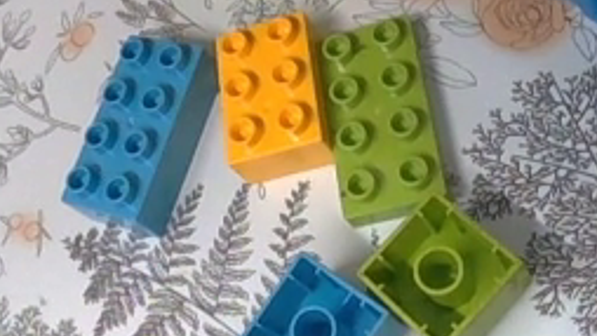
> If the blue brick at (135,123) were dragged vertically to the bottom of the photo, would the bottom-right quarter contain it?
no
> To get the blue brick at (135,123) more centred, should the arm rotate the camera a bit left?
yes
